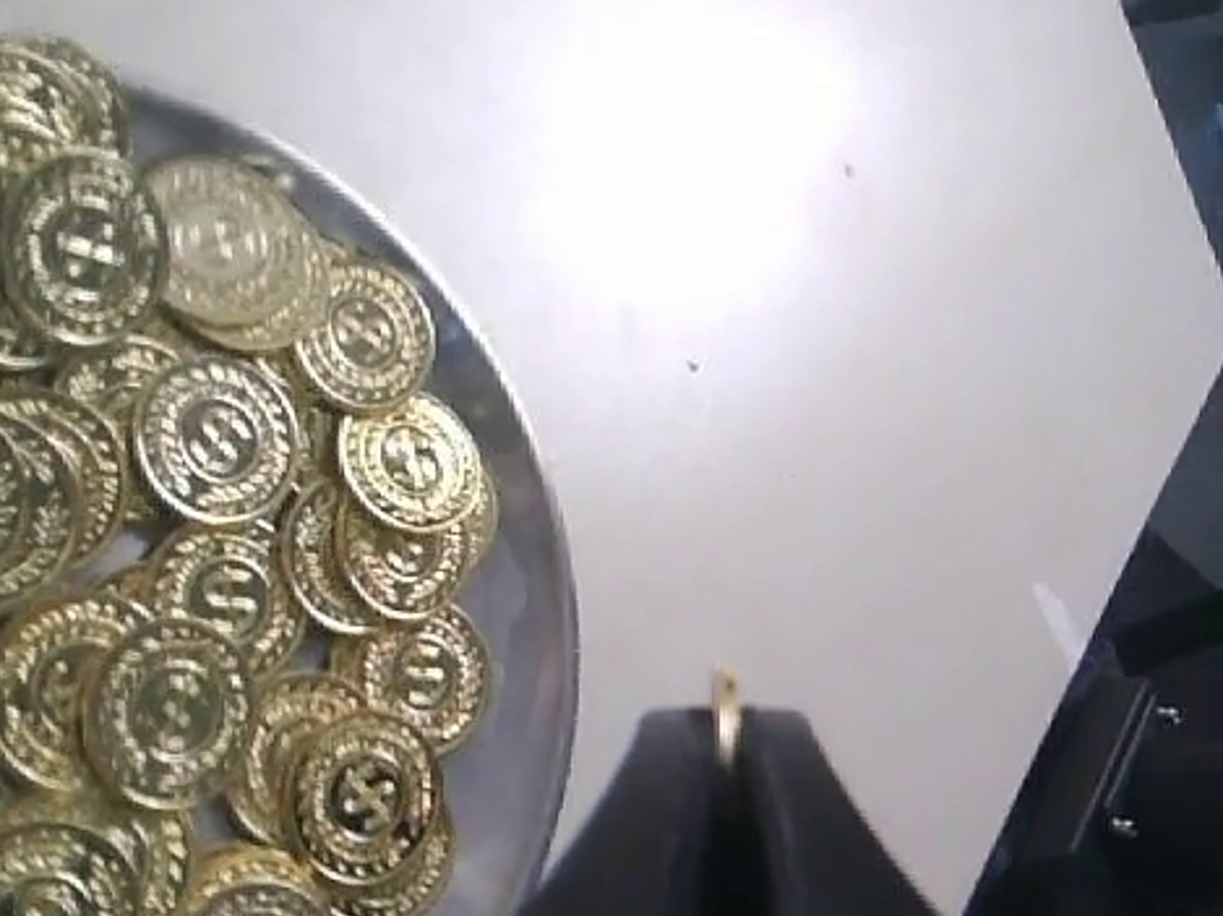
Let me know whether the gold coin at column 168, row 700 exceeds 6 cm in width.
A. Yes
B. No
B.

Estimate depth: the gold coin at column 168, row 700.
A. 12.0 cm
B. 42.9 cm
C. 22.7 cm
C.

